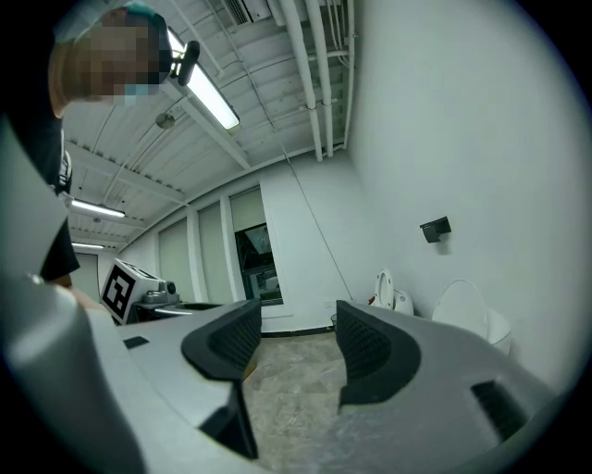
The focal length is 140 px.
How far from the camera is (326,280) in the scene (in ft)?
6.046

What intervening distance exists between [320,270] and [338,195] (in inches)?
43.73

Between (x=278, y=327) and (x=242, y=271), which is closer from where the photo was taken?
(x=278, y=327)

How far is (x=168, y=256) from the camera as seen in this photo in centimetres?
277.2

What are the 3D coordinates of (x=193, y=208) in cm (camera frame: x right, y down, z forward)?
(-229.2, -54.9, 264.0)

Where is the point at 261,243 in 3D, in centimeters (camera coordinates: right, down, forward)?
(-64.0, 17.9, 238.9)

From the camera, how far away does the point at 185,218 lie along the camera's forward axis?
278.9 centimetres

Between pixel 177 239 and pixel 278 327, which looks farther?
pixel 177 239

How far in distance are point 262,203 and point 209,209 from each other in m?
1.269

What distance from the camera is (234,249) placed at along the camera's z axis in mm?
2388

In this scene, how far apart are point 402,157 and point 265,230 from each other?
212.7 cm

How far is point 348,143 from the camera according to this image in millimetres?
1859

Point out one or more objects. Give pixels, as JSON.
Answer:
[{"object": "dark window", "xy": [255, 263]}]

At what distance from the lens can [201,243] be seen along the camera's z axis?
8.506 feet

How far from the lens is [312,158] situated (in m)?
2.169

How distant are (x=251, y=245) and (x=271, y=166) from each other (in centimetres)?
146.7

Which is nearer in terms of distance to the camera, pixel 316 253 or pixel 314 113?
pixel 314 113

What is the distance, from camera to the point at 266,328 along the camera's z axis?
189.9cm
